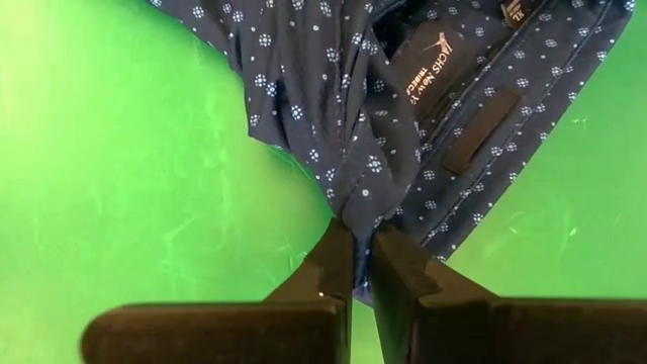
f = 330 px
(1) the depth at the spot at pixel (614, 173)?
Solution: ~16.9 centimeters.
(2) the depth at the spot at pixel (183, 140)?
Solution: ~16.7 centimeters.
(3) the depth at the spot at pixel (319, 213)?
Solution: ~16.2 centimeters.
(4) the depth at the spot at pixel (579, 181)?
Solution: ~16.8 centimeters.
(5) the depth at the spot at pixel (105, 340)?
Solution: ~3.6 centimeters.
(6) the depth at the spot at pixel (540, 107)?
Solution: ~15.4 centimeters.
